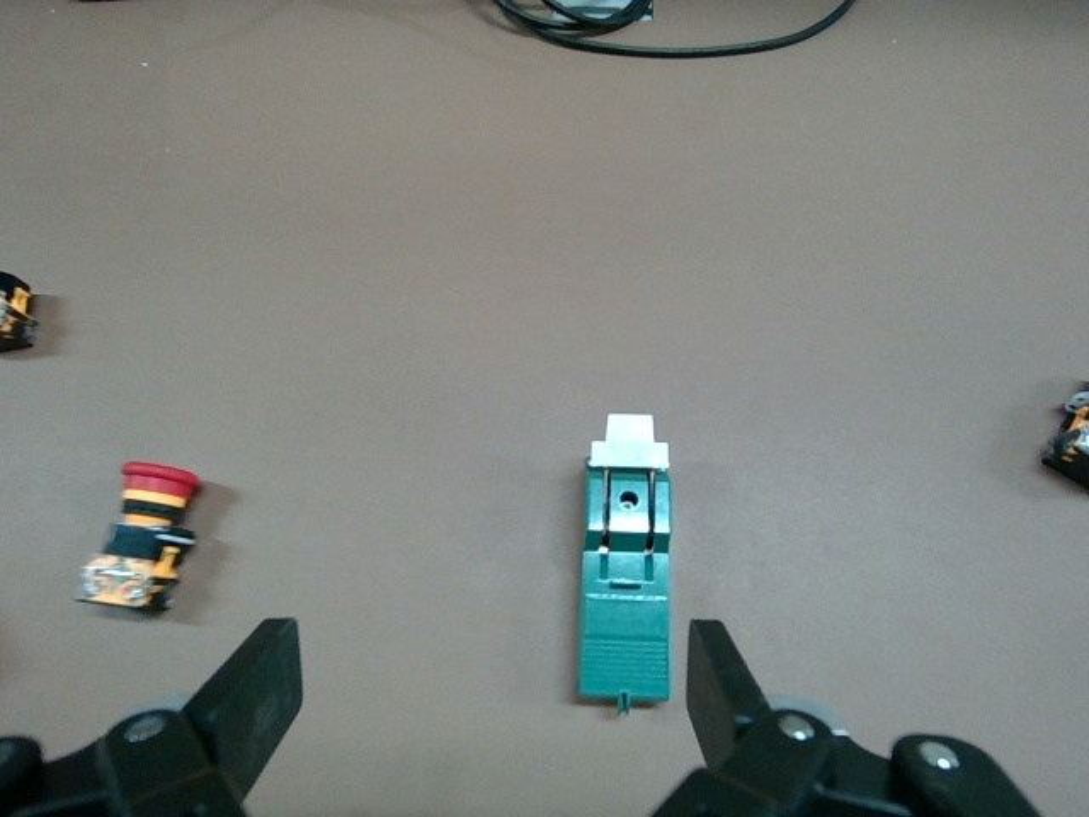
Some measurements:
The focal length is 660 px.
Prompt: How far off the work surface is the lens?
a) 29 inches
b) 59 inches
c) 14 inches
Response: c)

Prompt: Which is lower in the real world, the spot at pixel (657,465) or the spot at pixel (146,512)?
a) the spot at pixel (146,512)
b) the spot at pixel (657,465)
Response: a)

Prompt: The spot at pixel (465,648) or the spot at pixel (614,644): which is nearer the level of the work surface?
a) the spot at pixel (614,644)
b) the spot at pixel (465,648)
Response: b)

